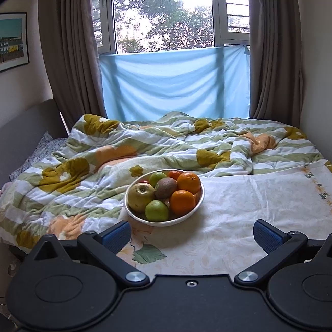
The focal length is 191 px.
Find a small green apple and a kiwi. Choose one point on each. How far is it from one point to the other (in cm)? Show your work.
Small green apple: at (156, 211), depth ≈ 38.4 cm
Kiwi: at (166, 188), depth ≈ 41.4 cm
Offset across the image ≈ 4.8 cm
Depth offset = 41.4 − 38.4 = 3.0 cm
Straight-line distance = √(offset across the image² + depth offset²) = √(4.8² + 3.0²) = 5.7 cm
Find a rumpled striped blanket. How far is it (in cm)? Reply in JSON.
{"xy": [166, 147], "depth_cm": 102.7}
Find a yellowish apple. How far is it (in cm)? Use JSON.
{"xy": [140, 194], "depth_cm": 40.8}
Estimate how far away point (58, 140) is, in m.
1.15
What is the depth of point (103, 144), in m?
1.01
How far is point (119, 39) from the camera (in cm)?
121.0
